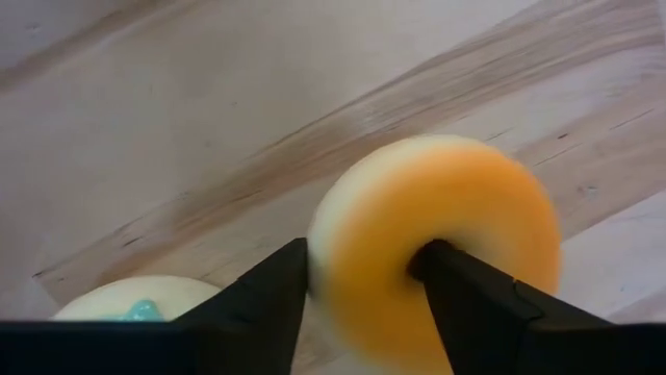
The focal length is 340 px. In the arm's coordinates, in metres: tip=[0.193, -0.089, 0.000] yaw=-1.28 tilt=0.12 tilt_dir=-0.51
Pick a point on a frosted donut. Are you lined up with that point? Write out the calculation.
Frosted donut: pixel (435, 188)
Going straight down, the gripper lands at: (367, 249)
Offset right in the picture ≈ 0.014 m
Offset up in the picture ≈ 0.024 m
Picture right, in the arm's axes = (cos(yaw), sin(yaw)) = (cos(-1.28), sin(-1.28)) = (0.287, -0.958)
Picture up, in the arm's axes = (-sin(yaw), cos(yaw)) = (0.958, 0.287)
Move = offset right × picture right + offset up × picture up = 0.014 × (0.287, -0.958) + 0.024 × (0.958, 0.287) = (0.027, -0.007) m
Goal = tip + move = (0.193, -0.089) + (0.027, -0.007) = (0.220, -0.096) m
Distance to move = √(0.027² + (-0.007)²) = 0.028 m
Lined up (within 0.02 m)? 0.028 ≥ 0.02, so no
